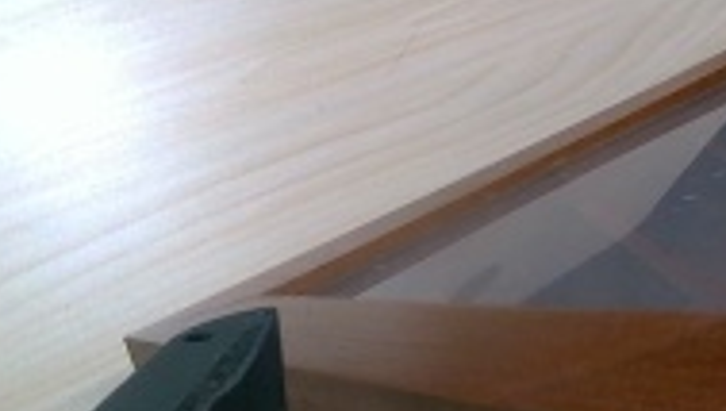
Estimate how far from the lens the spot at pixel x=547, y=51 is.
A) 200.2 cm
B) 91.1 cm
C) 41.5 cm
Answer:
C
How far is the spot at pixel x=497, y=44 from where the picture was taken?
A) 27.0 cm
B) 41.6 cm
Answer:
B
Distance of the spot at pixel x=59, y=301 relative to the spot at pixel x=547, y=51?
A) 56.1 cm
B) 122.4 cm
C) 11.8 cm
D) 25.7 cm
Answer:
D
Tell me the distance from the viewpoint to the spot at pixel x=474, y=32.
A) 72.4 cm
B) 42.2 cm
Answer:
B
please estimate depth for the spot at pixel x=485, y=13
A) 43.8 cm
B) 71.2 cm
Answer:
A
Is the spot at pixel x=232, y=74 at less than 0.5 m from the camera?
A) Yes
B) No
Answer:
A
